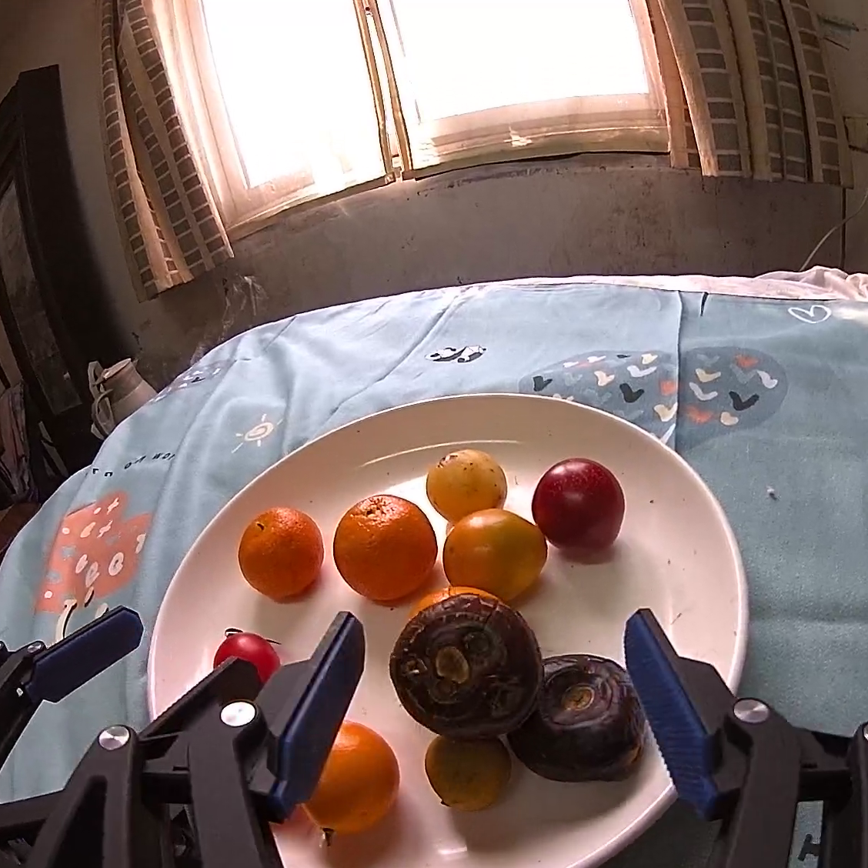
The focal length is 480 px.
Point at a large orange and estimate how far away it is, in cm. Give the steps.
Position in the image: (382, 539)
Edges: (361, 501), (407, 594)
Size in the image = sqrt((407 - 361)**2 + (594 - 501)**2) = 104 px
True size ~ 4.4 cm
Distance = focal length * true size / size in the image = 480 * 4.4 / 104 = 20.3 cm
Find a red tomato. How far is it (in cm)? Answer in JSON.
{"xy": [245, 646], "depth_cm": 16.4}
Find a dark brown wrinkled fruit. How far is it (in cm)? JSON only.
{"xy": [467, 663], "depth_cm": 12.4}
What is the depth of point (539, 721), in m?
0.130
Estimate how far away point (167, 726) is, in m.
0.075
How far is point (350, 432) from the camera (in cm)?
27.3
